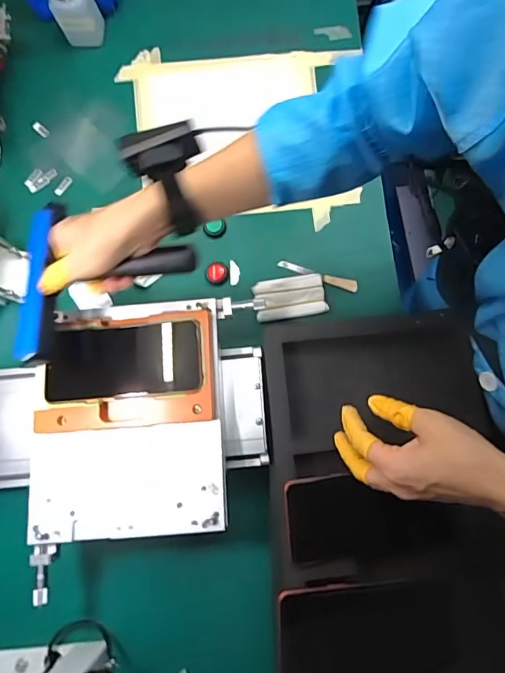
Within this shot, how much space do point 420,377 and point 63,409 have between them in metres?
0.37

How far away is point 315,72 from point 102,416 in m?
0.57

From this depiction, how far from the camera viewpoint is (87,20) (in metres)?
0.67

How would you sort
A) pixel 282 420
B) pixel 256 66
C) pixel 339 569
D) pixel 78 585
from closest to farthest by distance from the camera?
pixel 339 569 < pixel 282 420 < pixel 78 585 < pixel 256 66

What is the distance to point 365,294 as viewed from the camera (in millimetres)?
608

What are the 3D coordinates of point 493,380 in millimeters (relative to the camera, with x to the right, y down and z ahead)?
(234, 38, 430)

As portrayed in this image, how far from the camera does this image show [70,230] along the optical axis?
0.42 metres

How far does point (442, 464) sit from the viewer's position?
13.57 inches

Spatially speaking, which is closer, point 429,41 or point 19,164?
point 429,41

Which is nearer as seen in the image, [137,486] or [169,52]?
[137,486]

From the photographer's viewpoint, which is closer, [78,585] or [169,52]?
[78,585]

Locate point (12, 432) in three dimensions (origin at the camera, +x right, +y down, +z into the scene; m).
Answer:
(-0.261, 0.100, 0.551)

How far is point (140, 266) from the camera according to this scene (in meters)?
0.43

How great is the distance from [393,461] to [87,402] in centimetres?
30.8

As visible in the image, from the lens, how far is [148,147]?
0.38m

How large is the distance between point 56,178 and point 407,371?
55.8 centimetres

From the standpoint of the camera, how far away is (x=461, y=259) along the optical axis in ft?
1.44

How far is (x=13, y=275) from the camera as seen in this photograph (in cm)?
66.1

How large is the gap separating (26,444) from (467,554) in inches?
18.69

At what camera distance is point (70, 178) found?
0.68 meters

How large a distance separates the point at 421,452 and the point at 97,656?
442 mm

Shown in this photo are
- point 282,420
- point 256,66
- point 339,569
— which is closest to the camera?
point 339,569

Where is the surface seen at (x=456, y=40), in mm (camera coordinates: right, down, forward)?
(112, -163, 229)
